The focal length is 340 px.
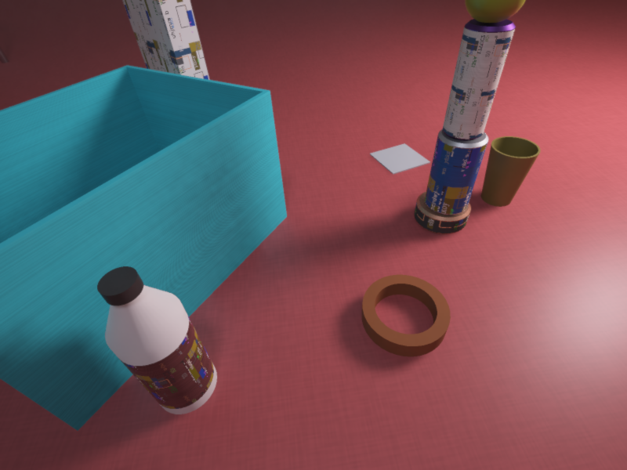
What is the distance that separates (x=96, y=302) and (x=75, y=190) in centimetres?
32.6

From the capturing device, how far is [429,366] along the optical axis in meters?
0.398

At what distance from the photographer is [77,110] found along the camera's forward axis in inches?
21.03

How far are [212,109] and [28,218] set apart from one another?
1.068ft

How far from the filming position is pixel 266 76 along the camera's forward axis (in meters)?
1.168

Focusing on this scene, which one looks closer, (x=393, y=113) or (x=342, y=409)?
(x=342, y=409)

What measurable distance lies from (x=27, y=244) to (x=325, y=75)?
3.477 feet

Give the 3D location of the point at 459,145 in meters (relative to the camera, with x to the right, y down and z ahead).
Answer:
(0.195, -0.119, 0.458)

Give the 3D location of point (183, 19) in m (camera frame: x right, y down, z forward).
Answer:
(-0.230, -0.378, 0.605)

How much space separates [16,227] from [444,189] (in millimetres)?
639

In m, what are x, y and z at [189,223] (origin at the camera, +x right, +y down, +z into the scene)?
(-0.148, -0.014, 0.411)

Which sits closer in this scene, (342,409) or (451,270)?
(342,409)

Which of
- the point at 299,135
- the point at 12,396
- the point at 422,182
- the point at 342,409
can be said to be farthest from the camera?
the point at 299,135

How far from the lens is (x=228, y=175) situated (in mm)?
444

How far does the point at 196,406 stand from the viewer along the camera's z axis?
37.2 cm

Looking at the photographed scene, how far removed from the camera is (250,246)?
21.26 inches

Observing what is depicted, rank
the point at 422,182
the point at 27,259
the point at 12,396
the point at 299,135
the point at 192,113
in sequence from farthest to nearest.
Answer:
the point at 299,135
the point at 422,182
the point at 192,113
the point at 12,396
the point at 27,259

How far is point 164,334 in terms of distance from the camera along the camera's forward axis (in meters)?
0.293

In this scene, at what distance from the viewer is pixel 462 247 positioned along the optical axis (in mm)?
534

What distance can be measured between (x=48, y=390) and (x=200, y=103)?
41.9 centimetres

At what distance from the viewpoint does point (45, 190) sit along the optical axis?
0.531 metres

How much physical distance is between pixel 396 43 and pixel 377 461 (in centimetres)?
146.4
